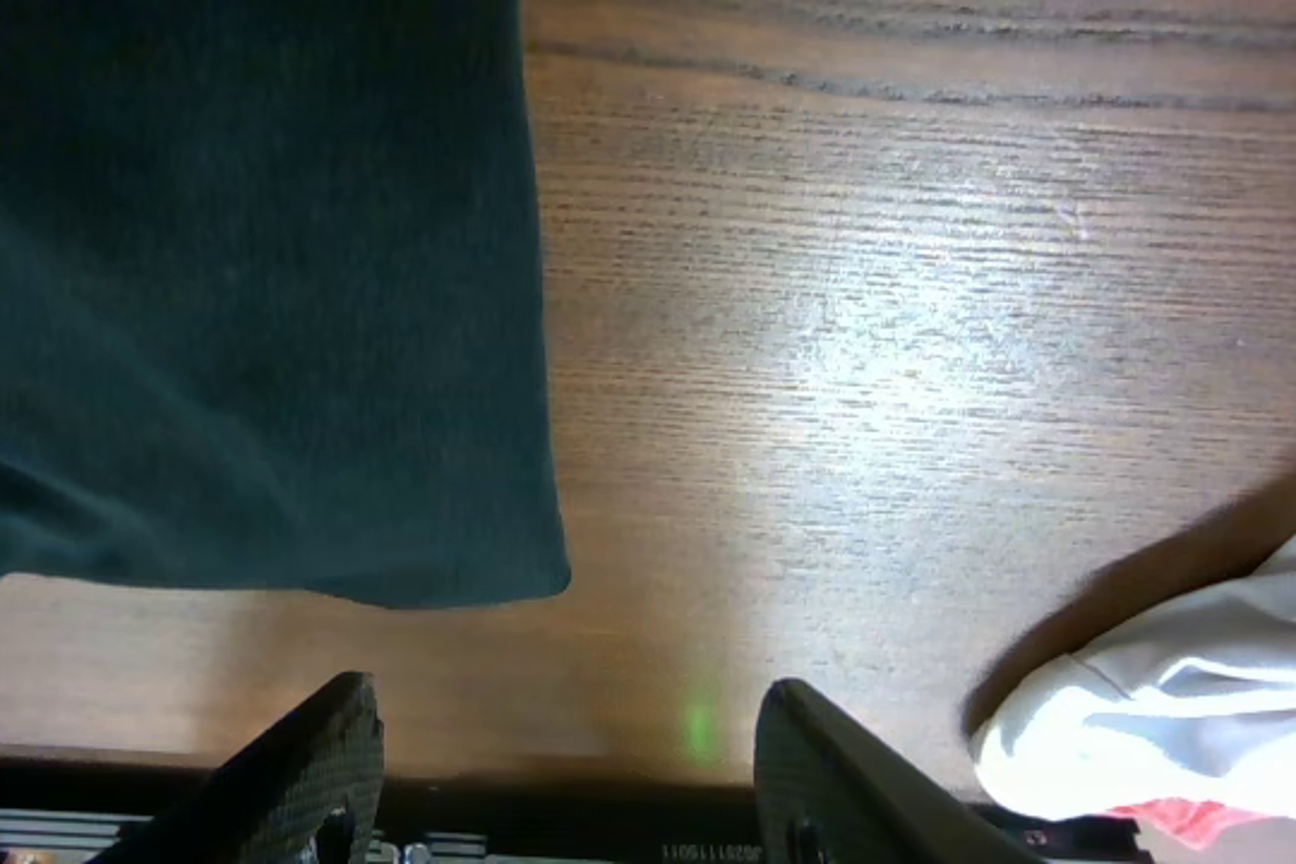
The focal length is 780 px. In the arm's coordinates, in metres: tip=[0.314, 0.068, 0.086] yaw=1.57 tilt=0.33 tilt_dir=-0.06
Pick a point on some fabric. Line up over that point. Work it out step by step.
Fabric: pixel (176, 368)
Spot straight below the gripper: (578, 281)
Error right in the image: about -0.091 m
Error up in the image: about -0.021 m
Image right, in the arm's axes = (cos(yaw), sin(yaw)) = (cos(1.57), sin(1.57)) = (0.001, 1.000)
Image up, in the arm's axes = (-sin(yaw), cos(yaw)) = (-1.000, 0.001)
Move = error right * image right + error up * image up = -0.091 * (0.001, 1.000) + (-0.021) * (-1.000, 0.001) = (0.021, -0.091) m
Target = tip + move = (0.314, 0.068) + (0.021, -0.091) = (0.335, -0.023) m
Distance to move = sqrt(0.021^2 + (-0.091)^2) = 0.093 m
Already lined up (within 0.02 m)? 0.093 >= 0.02, so no
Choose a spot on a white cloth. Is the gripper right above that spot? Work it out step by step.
White cloth: pixel (1189, 711)
Spot straight below the gripper: (578, 281)
Error right in the image: about 0.179 m
Error up in the image: about -0.121 m
Image right, in the arm's axes = (cos(yaw), sin(yaw)) = (cos(1.57), sin(1.57)) = (0.001, 1.000)
Image up, in the arm's axes = (-sin(yaw), cos(yaw)) = (-1.000, 0.001)
Move = error right * image right + error up * image up = 0.179 * (0.001, 1.000) + (-0.121) * (-1.000, 0.001) = (0.121, 0.179) m
Target = tip + move = (0.314, 0.068) + (0.121, 0.179) = (0.435, 0.247) m
Distance to move = sqrt(0.121^2 + 0.179^2) = 0.216 m
Lined up (within 0.02 m)? 0.216 >= 0.02, so no
